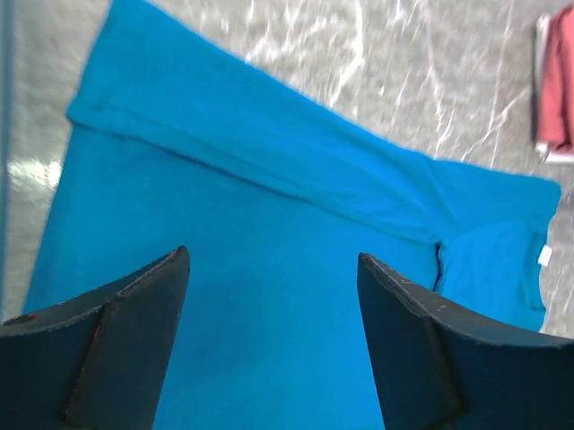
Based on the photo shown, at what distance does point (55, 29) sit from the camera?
0.773 feet

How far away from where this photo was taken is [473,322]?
7.7cm

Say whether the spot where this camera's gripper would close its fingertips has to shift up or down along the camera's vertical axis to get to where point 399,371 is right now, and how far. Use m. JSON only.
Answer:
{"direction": "down", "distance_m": 0.024}

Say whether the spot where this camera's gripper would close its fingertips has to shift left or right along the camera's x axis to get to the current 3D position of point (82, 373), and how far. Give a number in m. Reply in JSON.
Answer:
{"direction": "left", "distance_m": 0.037}

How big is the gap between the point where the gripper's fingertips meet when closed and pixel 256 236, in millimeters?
157

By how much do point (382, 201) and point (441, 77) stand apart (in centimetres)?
18.5

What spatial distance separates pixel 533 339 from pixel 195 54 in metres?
0.289

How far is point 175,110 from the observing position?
0.271 metres

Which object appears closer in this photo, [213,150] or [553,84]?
[213,150]

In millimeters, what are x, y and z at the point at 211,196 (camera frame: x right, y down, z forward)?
(-61, -17, 286)

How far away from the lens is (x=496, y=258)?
472 millimetres

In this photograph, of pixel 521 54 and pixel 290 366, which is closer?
pixel 290 366

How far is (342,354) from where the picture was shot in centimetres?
34.8

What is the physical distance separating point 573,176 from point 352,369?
52.6cm

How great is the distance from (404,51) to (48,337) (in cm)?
43.1

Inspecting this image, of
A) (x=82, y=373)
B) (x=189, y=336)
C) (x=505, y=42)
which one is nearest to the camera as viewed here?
(x=82, y=373)

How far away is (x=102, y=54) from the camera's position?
248 mm

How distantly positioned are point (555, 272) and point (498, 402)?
639mm

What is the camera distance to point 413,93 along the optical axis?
1.316ft

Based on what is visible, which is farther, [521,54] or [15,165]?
[521,54]

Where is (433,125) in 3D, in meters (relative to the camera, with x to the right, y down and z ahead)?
(0.176, -0.109, 0.417)

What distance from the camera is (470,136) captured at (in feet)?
1.478

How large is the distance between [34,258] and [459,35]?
51.4 cm

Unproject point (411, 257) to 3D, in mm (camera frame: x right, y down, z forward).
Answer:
(141, 45, 394)

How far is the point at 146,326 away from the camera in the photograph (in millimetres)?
106

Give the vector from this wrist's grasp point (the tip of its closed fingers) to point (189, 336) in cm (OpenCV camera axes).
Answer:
(-7.0, 7.7, 12.8)

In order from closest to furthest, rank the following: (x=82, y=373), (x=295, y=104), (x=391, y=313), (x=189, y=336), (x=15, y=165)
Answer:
1. (x=82, y=373)
2. (x=391, y=313)
3. (x=15, y=165)
4. (x=189, y=336)
5. (x=295, y=104)
